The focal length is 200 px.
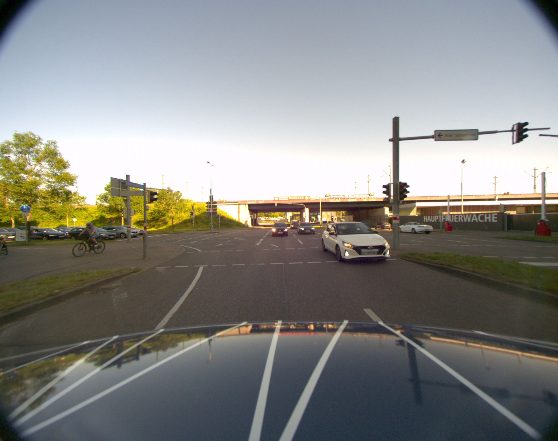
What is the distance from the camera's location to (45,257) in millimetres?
9859

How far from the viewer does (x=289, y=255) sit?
9606 mm

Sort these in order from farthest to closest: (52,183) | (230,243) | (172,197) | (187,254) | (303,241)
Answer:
(172,197)
(52,183)
(230,243)
(303,241)
(187,254)

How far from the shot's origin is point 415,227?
23.7 metres

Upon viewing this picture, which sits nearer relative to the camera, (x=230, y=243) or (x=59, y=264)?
(x=59, y=264)

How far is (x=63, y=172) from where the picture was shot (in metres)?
20.6

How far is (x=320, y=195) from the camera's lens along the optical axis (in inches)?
1957

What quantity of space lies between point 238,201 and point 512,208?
57847mm

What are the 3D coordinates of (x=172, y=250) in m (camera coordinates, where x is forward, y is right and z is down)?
(13.36, -7.32, 1.87)

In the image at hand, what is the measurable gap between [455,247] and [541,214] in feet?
47.6

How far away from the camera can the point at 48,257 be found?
9.93 m

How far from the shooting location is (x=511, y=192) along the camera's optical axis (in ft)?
147

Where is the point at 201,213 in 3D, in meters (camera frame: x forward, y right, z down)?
(48.33, -19.40, -2.31)

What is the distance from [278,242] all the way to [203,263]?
7.85 meters

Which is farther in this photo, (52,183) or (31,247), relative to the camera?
(52,183)

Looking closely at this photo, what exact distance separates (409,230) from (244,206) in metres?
38.4

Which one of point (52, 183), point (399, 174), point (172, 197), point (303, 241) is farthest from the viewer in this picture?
point (172, 197)

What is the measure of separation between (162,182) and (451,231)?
62919mm

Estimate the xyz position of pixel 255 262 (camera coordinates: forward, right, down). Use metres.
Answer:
(8.33, -1.04, 1.68)

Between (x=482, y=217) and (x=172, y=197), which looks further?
(x=172, y=197)

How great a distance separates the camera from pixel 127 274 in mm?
6590

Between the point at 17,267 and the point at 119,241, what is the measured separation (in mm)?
13739

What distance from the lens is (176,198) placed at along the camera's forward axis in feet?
125
